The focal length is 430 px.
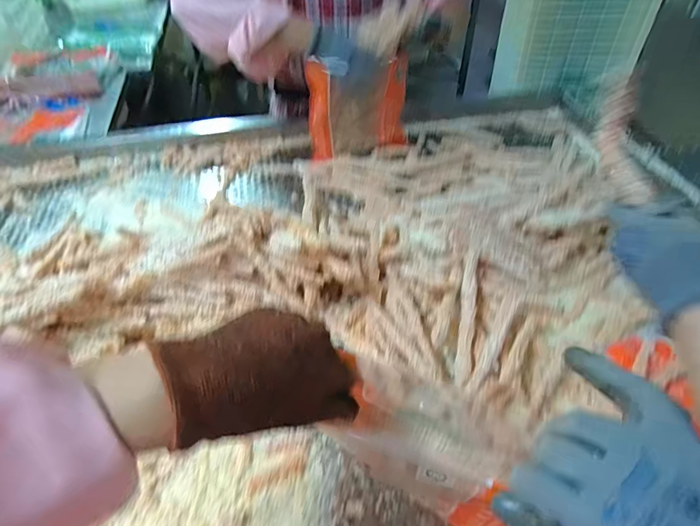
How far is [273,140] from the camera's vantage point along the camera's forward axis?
103.6cm

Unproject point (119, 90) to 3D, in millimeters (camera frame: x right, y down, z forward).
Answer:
(-843, -631, 1563)

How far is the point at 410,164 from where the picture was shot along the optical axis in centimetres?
96.1

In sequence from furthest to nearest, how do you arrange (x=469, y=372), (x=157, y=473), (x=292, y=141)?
(x=292, y=141) > (x=469, y=372) > (x=157, y=473)

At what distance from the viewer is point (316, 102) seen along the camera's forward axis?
2.835 ft

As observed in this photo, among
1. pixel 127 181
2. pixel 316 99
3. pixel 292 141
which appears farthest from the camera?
pixel 292 141

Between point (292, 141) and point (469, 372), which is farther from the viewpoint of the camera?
point (292, 141)

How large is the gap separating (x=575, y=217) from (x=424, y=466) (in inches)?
21.39

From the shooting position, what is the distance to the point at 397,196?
906mm

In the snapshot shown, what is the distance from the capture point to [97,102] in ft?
4.87

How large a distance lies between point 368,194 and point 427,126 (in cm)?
33.5

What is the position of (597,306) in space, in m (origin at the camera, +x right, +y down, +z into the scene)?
(0.398, 0.069, 0.687)

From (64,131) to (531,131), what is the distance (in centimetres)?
135.0

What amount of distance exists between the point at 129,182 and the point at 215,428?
88.5cm

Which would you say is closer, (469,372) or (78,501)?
(78,501)

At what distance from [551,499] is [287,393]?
14.3 cm

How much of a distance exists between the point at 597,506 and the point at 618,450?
3.1 cm

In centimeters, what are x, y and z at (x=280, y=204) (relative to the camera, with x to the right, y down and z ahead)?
(-14.8, -12.4, 91.0)

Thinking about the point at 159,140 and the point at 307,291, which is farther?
the point at 159,140

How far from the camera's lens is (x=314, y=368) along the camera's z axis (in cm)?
24.9

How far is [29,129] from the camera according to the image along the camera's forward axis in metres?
1.25

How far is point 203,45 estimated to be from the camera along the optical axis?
2.698 feet

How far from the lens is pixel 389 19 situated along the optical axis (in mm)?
789
